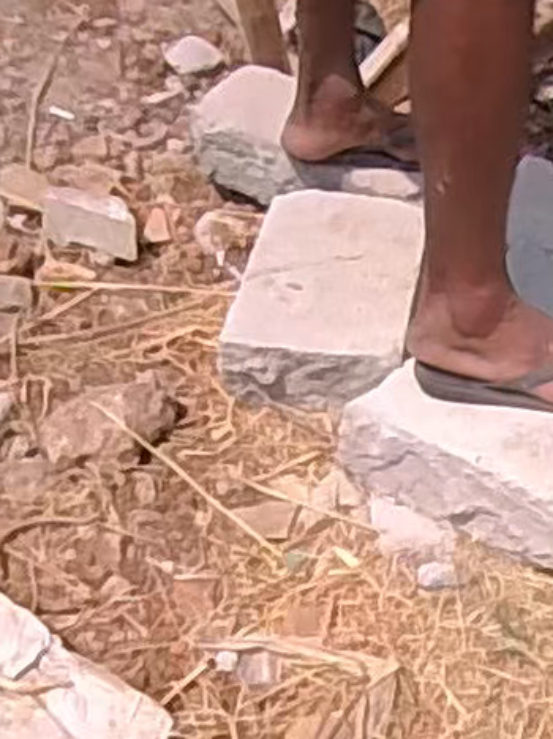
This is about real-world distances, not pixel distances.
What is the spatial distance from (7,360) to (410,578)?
1.882ft

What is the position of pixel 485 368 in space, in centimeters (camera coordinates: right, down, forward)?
(21.4, -0.1, 106.9)

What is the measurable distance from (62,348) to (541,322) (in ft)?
1.916

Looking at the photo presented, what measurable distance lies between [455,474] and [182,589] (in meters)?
0.284

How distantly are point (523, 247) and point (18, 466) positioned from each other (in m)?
0.660

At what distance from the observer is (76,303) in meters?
1.402

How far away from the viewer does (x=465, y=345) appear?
1057 millimetres

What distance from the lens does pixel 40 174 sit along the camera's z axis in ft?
5.511

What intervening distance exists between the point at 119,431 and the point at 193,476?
0.092 m

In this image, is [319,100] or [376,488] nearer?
[376,488]

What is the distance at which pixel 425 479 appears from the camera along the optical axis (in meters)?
1.048

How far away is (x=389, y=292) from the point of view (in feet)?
4.059

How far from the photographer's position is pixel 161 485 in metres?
1.115

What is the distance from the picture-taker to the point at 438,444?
1020 mm

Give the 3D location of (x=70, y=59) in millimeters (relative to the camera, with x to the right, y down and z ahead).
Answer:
(-373, -568, 2053)

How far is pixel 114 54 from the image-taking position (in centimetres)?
206.6

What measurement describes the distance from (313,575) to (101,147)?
3.246ft

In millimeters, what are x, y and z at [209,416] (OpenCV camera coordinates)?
(-74, 54, 1203)

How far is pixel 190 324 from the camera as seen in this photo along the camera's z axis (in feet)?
4.423
